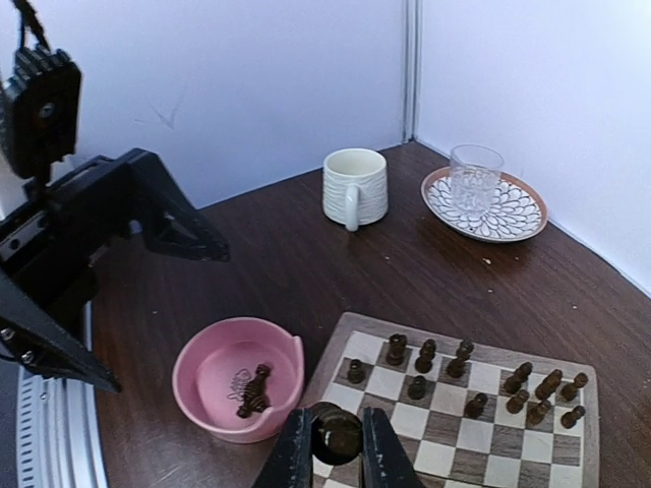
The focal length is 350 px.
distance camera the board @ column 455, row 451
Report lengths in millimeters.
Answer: 238
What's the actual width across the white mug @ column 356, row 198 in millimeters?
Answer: 93
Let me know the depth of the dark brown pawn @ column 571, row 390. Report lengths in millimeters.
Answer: 251
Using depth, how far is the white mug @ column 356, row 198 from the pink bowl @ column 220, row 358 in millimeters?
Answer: 261
